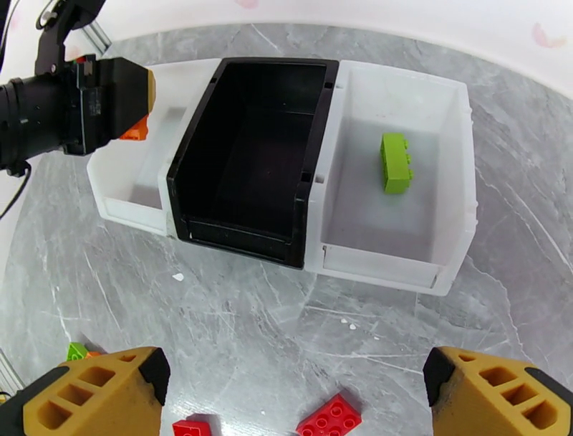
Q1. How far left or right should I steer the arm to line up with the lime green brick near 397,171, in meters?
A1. 0.087 right

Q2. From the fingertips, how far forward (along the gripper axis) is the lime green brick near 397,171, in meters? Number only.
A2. 0.181

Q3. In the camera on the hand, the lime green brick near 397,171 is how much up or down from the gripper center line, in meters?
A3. 0.007 up

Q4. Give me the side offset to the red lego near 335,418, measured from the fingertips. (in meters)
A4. 0.032 right

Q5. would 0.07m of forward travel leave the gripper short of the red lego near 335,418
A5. No

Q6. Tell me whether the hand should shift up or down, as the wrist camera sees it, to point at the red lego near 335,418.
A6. down

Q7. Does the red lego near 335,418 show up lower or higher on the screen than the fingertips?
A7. Lower

